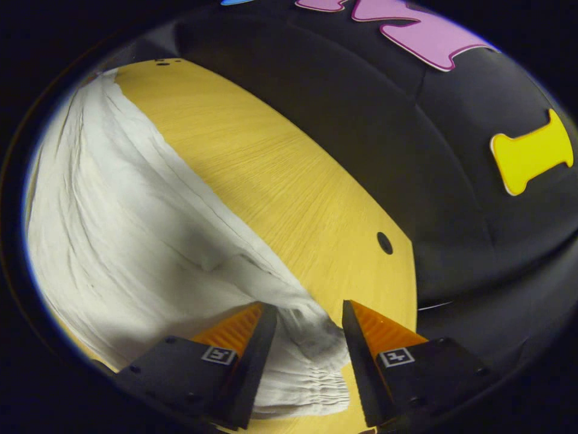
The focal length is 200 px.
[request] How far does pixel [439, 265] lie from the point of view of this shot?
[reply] 39.9 cm
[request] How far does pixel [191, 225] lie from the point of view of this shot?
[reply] 14.7 cm
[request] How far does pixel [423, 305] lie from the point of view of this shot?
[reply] 40.7 cm
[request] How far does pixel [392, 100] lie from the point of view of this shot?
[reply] 24.2 cm
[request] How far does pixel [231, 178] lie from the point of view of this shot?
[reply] 20.7 cm
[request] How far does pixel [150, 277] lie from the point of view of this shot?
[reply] 10.4 cm
